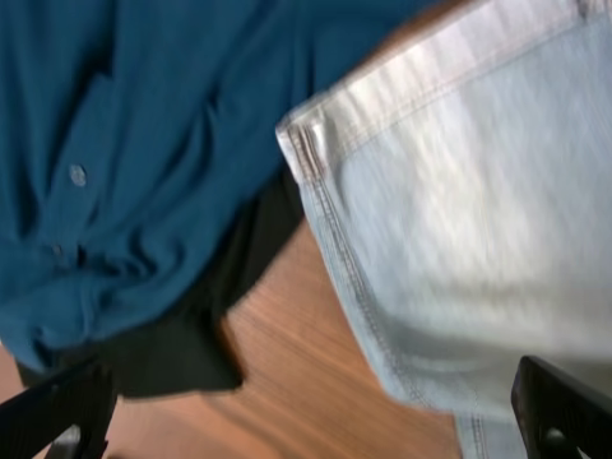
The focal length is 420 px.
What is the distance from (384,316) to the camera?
288mm

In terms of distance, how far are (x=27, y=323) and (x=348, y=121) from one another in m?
0.278

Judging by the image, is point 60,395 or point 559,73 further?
point 559,73

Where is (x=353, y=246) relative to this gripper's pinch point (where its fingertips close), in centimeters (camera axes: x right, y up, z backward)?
(3.1, 2.2, -18.6)

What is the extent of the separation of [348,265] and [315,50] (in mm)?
138

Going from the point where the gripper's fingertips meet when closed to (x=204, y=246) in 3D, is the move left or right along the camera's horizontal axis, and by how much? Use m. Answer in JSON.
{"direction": "left", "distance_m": 0.069}

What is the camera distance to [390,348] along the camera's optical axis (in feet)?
0.961

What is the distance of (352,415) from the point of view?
31.4 centimetres

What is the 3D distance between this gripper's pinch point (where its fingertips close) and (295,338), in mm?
219

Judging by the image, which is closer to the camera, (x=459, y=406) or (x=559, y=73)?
(x=559, y=73)

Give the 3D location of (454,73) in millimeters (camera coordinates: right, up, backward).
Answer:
(88, 92, -241)

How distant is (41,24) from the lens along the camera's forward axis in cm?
24.4

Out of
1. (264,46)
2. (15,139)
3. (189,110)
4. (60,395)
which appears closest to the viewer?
(60,395)

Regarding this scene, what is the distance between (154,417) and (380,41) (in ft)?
1.135

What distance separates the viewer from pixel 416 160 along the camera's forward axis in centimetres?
25.8

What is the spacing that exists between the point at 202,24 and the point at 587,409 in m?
0.239

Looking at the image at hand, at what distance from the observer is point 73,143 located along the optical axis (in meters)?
0.269

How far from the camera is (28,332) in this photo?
317 mm

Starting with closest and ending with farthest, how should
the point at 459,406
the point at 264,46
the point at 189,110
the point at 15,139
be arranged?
the point at 264,46 → the point at 189,110 → the point at 15,139 → the point at 459,406

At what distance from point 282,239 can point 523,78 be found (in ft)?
0.582

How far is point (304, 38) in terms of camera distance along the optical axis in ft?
0.735

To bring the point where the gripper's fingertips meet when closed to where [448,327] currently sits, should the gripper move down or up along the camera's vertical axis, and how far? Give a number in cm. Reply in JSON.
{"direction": "down", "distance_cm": 3.3}

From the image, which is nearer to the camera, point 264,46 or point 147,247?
point 264,46

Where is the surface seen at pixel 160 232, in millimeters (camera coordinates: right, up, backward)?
(-96, -2, -276)

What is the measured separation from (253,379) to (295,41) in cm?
24.5

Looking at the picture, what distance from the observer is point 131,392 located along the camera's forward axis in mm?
346

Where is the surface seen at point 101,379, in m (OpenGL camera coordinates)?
(-0.045, -0.033, -0.092)
